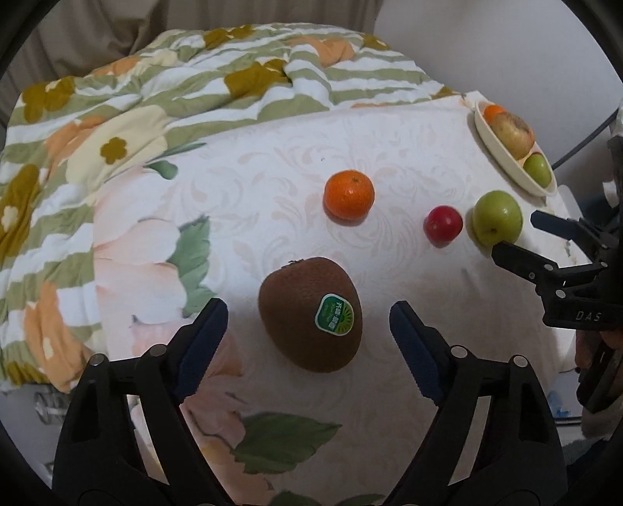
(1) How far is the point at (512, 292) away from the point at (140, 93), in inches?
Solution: 34.9 in or so.
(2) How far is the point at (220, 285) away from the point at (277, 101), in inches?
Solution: 16.0 in or so.
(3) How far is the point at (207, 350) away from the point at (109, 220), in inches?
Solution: 5.9 in or so.
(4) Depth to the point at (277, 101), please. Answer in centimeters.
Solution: It's 41.6 cm away.
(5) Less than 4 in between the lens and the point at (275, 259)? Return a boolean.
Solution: false
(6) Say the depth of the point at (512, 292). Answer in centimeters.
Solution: It's about 17.3 cm away.
